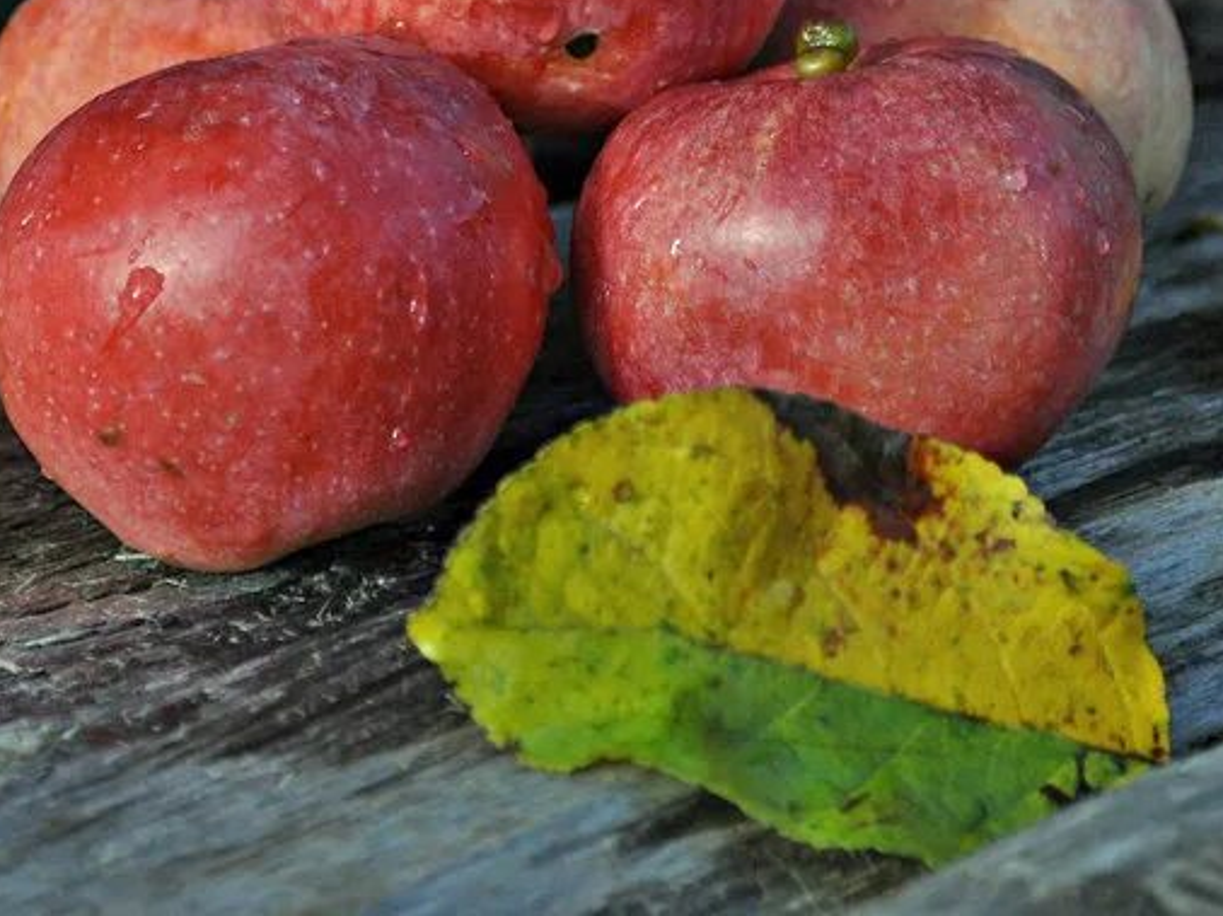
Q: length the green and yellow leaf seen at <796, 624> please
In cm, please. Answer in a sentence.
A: The true length of the green and yellow leaf seen at <796, 624>, not its pixel size, is 7.7 centimetres.
